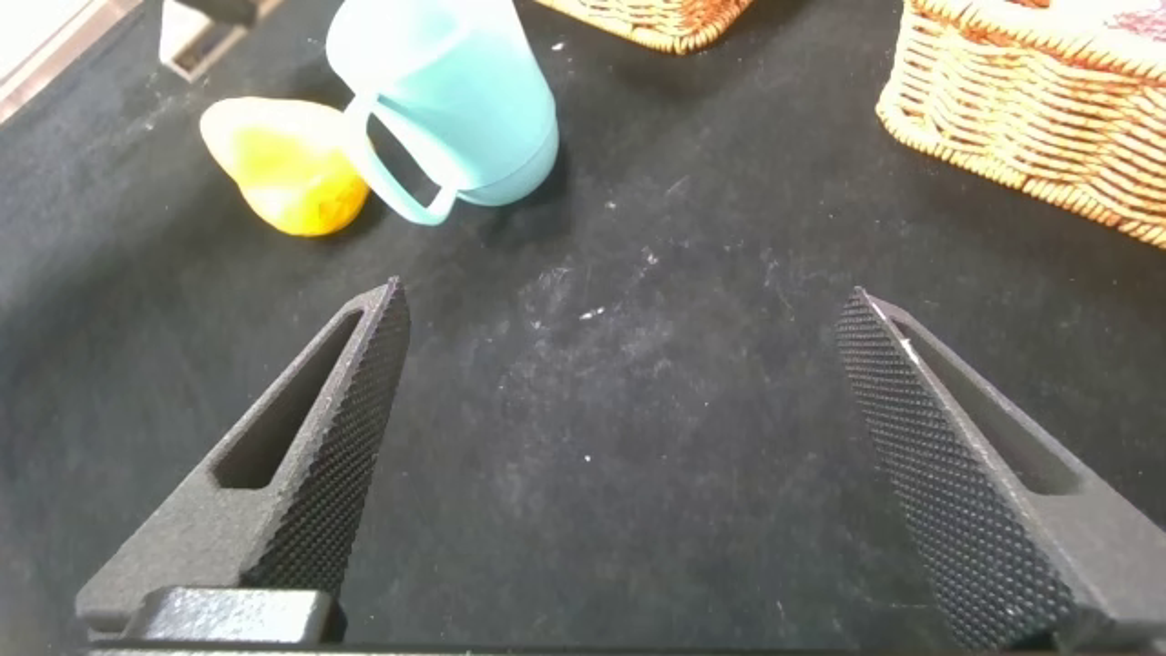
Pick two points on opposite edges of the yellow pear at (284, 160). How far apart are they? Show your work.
True size ≈ 7.0 cm
Edges: (263, 99), (311, 235)
Size in pixels = √((311 - 263)² + (235 - 99)²) = 144 px
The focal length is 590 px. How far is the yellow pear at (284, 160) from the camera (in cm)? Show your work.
Depth = focal length × true size / size in pixels = 590 × 7.0 / 144 = 28.7 cm
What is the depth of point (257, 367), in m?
0.32
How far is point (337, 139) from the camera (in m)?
0.31
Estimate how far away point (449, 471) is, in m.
0.25
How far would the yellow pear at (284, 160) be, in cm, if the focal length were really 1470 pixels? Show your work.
Depth = focal length × true size / size in pixels = 1470 × 7.0 / 144 = 71.5 cm
